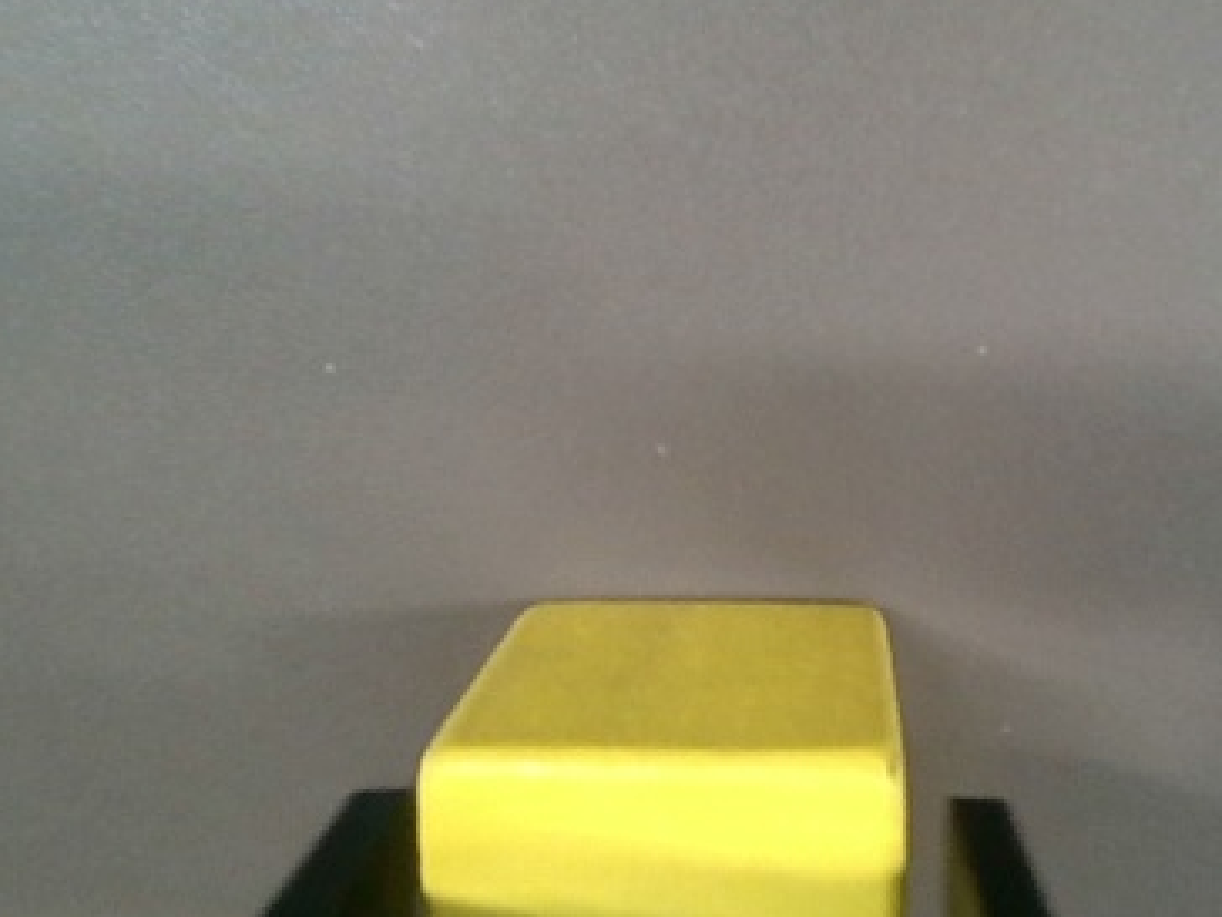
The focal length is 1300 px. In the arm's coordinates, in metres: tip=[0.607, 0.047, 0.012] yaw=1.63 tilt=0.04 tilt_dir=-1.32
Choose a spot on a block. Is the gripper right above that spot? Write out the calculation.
Block: pixel (666, 787)
Going straight down, the gripper lands at: (688, 861)
Gap right in the picture ~ 0.001 m
Gap up in the picture ~ 0.023 m
Picture right, in the arm's axes = (cos(yaw), sin(yaw)) = (cos(1.63), sin(1.63)) = (-0.059, 0.998)
Picture up, in the arm's axes = (-sin(yaw), cos(yaw)) = (-0.998, -0.059)
Move = gap right * picture right + gap up * picture up = 0.001 * (-0.059, 0.998) + 0.023 * (-0.998, -0.059) = (-0.023, 0.000) m
New position = tip + move = (0.607, 0.047) + (-0.023, 0.000) = (0.584, 0.047) m
Distance to move = sqrt((-0.023)**2 + 0.000**2) = 0.023 m
Lined up (within 0.02 m)? 0.023 >= 0.02, so no
